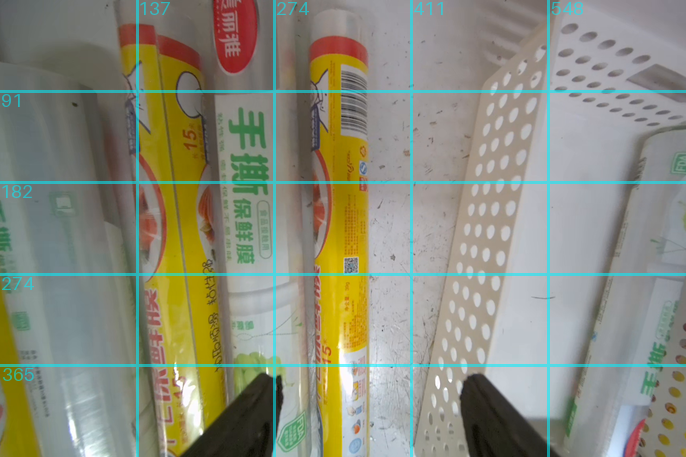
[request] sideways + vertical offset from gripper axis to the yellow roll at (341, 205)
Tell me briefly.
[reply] Correction is 1.9 cm left and 2.7 cm up.
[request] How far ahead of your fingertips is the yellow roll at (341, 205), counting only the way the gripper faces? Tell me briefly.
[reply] Approx. 10.0 cm.
